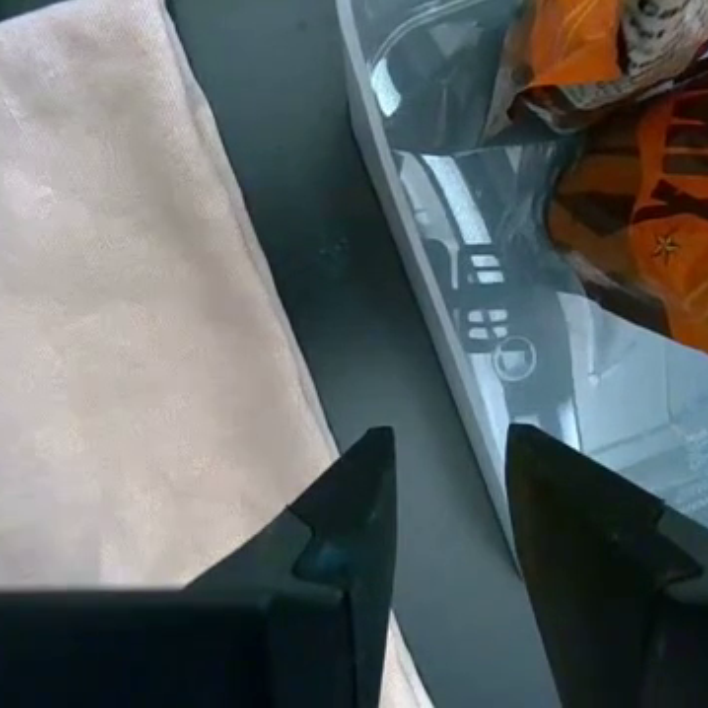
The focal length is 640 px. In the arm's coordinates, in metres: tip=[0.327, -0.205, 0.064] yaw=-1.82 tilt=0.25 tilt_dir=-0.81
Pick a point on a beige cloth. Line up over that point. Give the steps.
Beige cloth: pixel (10, 334)
Going straight down, the gripper lands at: (391, 387)
Error right in the picture ~ -0.092 m
Error up in the picture ~ 0.016 m
Picture right, in the arm's axes = (cos(yaw), sin(yaw)) = (cos(-1.82), sin(-1.82)) = (-0.247, -0.969)
Picture up, in the arm's axes = (-sin(yaw), cos(yaw)) = (0.969, -0.247)
Move = error right * picture right + error up * picture up = -0.092 * (-0.247, -0.969) + 0.016 * (0.969, -0.247) = (0.038, 0.085) m
Goal = tip + move = (0.327, -0.205) + (0.038, 0.085) = (0.365, -0.120) m
Distance to move = sqrt(0.038**2 + 0.085**2) = 0.093 m
Lined up to begin with (within 0.02 m)? 0.093 >= 0.02, so no
